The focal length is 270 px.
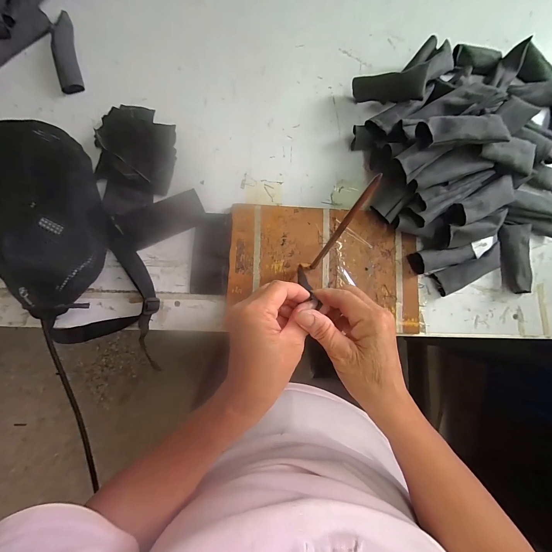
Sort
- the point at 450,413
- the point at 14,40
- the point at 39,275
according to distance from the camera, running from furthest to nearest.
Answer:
the point at 450,413 > the point at 14,40 > the point at 39,275

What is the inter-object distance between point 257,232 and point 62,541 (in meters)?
0.341

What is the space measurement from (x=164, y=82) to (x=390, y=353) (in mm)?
511

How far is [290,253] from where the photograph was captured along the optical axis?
0.393m

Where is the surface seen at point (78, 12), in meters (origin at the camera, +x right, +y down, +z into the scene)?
(-0.322, -0.431, 0.447)

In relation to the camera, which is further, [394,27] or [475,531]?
[394,27]

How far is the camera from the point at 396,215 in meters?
0.385

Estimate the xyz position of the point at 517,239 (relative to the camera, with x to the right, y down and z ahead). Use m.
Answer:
(0.359, -0.055, 0.408)

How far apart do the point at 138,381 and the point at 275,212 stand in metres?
1.029

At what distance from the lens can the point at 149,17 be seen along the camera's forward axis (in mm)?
465

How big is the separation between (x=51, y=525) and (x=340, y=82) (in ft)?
2.052

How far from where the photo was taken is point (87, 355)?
3.621 feet

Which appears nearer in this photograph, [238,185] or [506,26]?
[238,185]

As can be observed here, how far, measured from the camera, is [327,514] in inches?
8.06

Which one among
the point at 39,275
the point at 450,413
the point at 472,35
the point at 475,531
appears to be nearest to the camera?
the point at 475,531

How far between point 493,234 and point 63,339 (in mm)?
619

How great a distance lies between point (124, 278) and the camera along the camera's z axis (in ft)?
1.261

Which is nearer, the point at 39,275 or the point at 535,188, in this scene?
the point at 39,275

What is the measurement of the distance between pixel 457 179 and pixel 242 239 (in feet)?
0.984

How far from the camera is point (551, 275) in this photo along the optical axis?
1.363ft

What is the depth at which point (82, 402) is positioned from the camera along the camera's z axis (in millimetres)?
1071

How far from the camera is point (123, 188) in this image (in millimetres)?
391

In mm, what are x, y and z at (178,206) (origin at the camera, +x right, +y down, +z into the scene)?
(-144, -103, 407)
